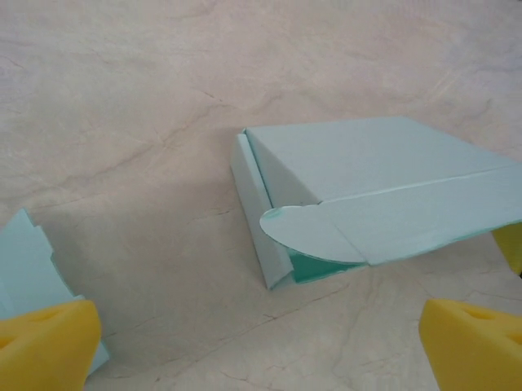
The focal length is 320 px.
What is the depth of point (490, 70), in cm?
42.6
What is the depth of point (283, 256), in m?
0.185
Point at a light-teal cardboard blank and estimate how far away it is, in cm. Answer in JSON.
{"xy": [33, 285], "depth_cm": 17.0}
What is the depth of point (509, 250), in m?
0.174
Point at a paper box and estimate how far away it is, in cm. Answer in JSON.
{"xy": [356, 193], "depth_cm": 15.1}
